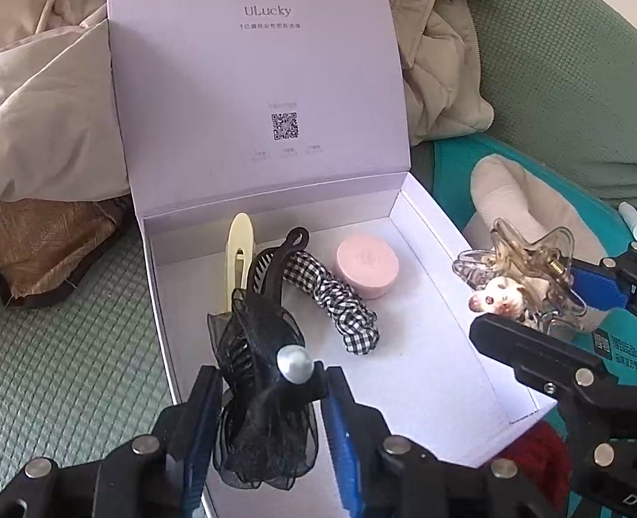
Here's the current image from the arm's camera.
depth to the pink round case at x=368, y=264: 280 mm.
the lid at x=258, y=48 observed depth: 226 mm.
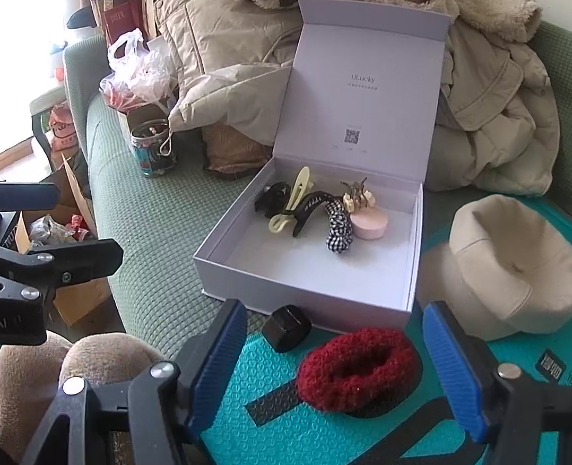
depth to the red scrunchie at x=358, y=368: 255 mm.
the surface at x=382, y=110 observed depth: 426 mm.
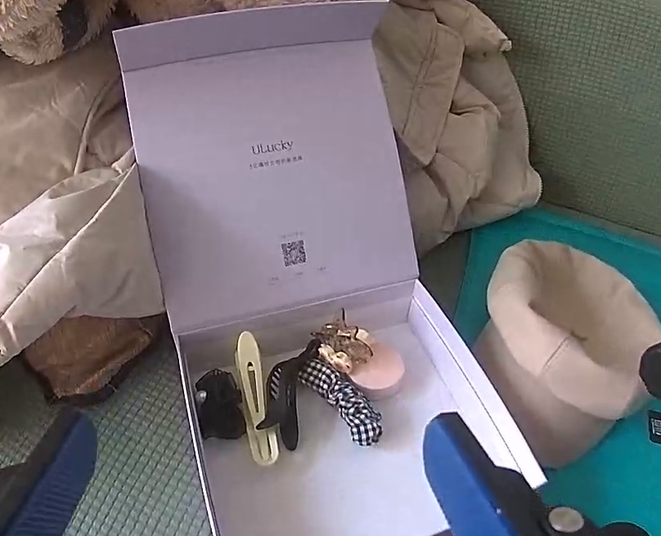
depth to the gold clip at x=343, y=342: 420 mm.
the pale yellow clip at x=254, y=398 observed depth: 402 mm.
